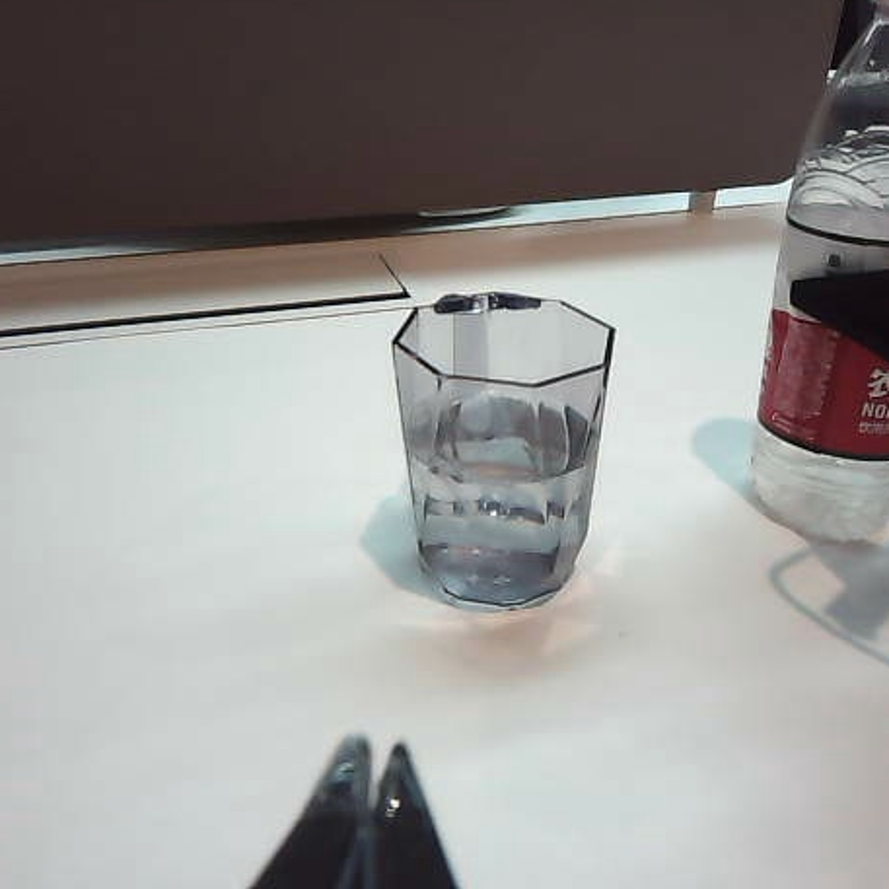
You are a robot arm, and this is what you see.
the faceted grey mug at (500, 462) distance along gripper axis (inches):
7.7
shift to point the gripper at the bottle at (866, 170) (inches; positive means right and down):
5.9, -0.2
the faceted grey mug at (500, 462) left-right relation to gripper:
right
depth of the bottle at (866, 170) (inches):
12.5
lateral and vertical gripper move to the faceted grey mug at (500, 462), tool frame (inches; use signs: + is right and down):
0.8, 3.1
